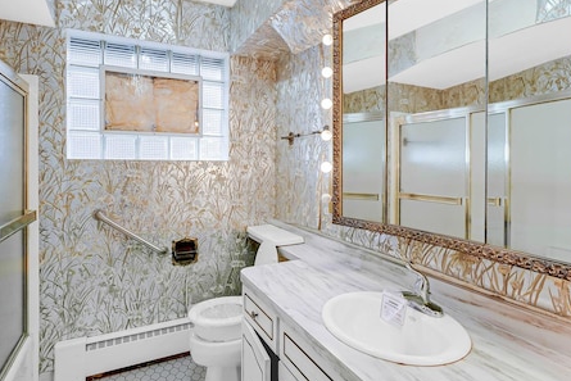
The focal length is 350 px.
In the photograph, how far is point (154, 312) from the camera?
93.5 inches

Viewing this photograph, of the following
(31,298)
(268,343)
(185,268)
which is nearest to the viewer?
(268,343)

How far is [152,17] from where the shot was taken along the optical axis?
7.48 feet

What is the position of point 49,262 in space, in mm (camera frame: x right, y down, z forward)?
(-1395, 426, 2110)

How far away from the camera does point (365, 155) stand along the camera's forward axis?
1579 mm

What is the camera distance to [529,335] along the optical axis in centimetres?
93

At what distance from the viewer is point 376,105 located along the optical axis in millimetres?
1504

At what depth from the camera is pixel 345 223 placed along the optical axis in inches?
64.7

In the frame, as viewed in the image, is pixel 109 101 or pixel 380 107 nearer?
pixel 380 107

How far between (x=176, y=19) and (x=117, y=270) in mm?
1690

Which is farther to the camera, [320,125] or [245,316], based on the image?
[320,125]

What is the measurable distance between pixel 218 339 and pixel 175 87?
1.66 meters

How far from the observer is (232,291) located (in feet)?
8.57

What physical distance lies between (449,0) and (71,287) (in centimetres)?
245

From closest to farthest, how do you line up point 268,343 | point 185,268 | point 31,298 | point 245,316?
point 268,343
point 245,316
point 31,298
point 185,268

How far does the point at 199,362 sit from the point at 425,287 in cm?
138

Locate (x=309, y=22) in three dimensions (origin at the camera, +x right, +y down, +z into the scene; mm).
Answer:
(135, -905, 1857)

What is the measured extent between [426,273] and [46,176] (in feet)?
6.95

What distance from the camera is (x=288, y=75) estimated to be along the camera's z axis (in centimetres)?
244

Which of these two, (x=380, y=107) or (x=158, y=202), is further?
(x=158, y=202)

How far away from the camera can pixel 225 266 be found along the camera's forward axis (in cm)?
257

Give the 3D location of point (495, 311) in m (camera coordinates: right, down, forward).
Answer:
(0.64, 0.36, 1.02)

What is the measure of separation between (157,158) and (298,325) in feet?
5.66
